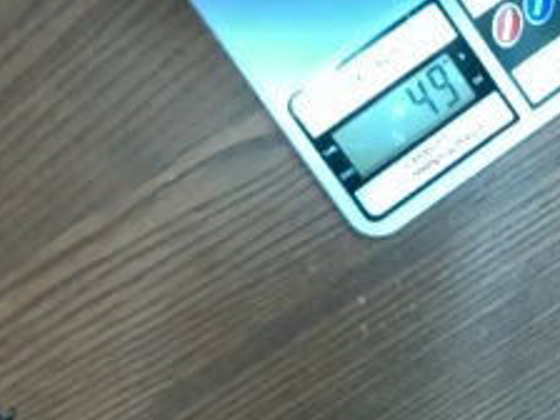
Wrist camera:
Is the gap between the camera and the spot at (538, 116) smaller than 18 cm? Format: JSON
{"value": false}
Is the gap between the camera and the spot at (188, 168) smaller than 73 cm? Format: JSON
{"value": true}
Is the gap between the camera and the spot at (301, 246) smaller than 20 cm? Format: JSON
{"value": false}
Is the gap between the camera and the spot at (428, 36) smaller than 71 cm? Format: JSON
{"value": true}
